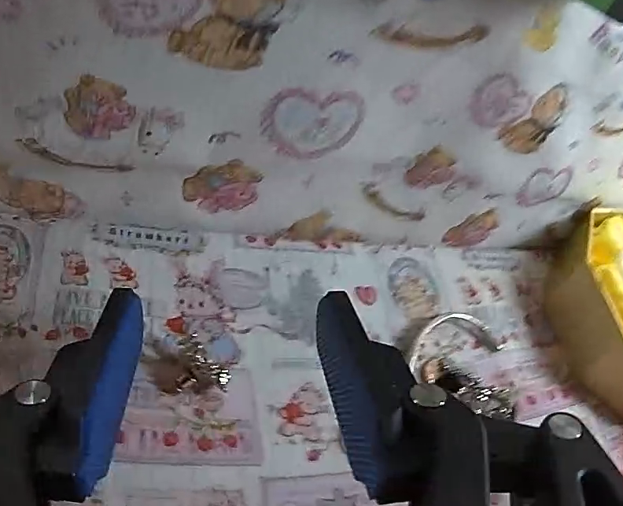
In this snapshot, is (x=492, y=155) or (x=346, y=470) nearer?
(x=346, y=470)

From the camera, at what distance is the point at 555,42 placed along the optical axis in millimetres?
151

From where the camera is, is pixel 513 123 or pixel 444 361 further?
pixel 444 361

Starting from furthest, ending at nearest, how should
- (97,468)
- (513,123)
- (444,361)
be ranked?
(444,361) > (513,123) > (97,468)

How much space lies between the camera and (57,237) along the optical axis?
0.164 meters

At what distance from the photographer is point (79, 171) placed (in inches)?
6.06

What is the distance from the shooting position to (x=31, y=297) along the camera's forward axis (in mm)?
146

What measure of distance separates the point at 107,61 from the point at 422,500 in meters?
0.131

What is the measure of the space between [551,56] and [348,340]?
0.133m

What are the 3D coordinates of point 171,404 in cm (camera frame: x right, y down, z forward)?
(-4.3, 5.0, 14.7)

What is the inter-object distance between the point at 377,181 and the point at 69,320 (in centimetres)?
12.9

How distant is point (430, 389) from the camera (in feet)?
0.289

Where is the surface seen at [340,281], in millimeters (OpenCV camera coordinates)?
(12, 12, 205)

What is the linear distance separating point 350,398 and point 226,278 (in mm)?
100

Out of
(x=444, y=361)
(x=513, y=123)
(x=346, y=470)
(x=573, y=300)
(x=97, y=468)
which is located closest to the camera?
(x=97, y=468)

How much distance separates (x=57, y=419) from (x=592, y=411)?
9.58 inches

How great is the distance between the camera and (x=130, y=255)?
172 millimetres

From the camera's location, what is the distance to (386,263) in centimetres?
22.1

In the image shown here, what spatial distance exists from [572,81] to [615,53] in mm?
25

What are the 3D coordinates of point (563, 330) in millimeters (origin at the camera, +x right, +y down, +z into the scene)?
(137, 46, 234)

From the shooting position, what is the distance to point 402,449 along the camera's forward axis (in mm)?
78

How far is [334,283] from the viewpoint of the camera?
203 mm

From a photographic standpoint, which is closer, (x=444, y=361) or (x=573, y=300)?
(x=444, y=361)
